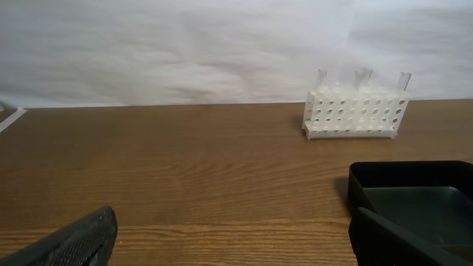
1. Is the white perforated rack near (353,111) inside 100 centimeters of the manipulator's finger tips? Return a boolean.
True
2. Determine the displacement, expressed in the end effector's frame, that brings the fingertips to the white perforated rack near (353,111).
22.1 centimeters to the right / 8.7 centimeters down / 35.8 centimeters forward
